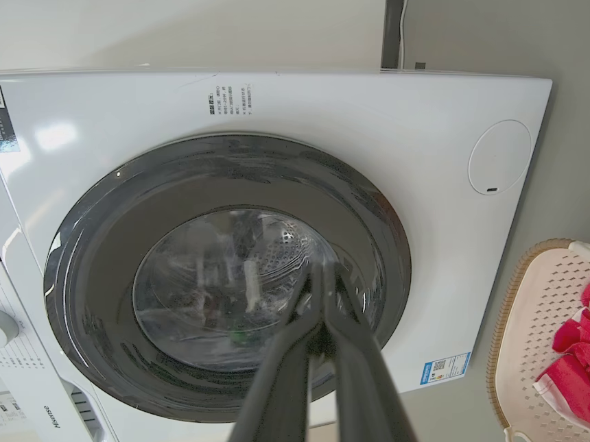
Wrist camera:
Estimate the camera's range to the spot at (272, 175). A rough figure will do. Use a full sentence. Measured from the camera, the spot at (272, 175) is 39 centimetres away.
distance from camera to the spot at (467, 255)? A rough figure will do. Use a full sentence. The photo places the spot at (467, 255) at a depth of 52 centimetres.
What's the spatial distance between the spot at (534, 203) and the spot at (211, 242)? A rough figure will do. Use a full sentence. The real-world distance between the spot at (534, 203) and the spot at (211, 242) is approximately 48 centimetres.
